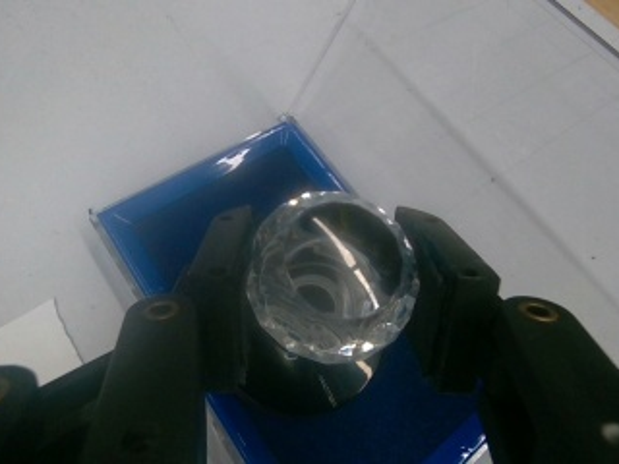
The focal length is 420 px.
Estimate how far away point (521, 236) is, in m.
0.183
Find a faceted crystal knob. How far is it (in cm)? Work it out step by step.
Position in the image: (331, 275)
Endpoints: (252, 263), (416, 292)
Size in pixels = sqrt((416 - 252)^2 + (292 - 263)^2) = 167 px
Real size ≈ 3.5 cm
Distance = focal length * real size / size in pixels = 420 * 3.5 / 167 = 8.8 cm
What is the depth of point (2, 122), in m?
0.172
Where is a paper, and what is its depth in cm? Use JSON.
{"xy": [29, 343], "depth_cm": 14.0}
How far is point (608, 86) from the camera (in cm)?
23.2
